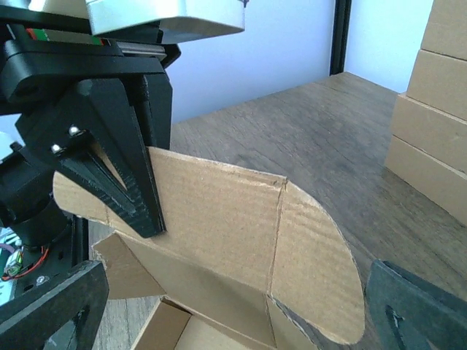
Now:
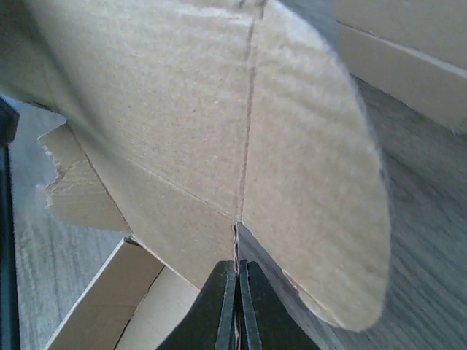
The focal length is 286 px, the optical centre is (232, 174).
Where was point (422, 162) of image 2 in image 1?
[464, 265]
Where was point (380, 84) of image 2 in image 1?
[425, 190]
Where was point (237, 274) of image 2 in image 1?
moved
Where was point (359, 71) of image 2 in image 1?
[406, 176]
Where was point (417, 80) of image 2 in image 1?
[461, 195]
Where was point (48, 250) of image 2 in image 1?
hidden
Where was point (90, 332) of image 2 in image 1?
out of view
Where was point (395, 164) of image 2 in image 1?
[440, 262]
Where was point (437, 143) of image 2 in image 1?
out of view
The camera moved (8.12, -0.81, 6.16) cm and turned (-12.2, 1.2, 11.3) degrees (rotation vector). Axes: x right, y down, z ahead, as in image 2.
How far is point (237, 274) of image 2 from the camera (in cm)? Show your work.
Same point in image 1: it moved, so can't triangulate
Estimated depth ≈ 8.3 cm
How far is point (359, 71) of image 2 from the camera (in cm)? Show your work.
Same point in image 1: (406, 176)
Lens distortion: small
Corrected for the turn = (406, 176) rotated by (12.2, -1.2, -11.3) degrees = (395, 80)
Parallax in x = 395 − 359 = 36 px
Pixels from centre = 395 − 232 = 163 px
Depth = (focal length × move right − pixels from centre × move ahead) ÷ parallax = (286 × 8.12 − 163 × 6.16) ÷ 36 = (2322.32 − 1004.08) ÷ 36 = 1318.24 ÷ 36 = 36.6 cm
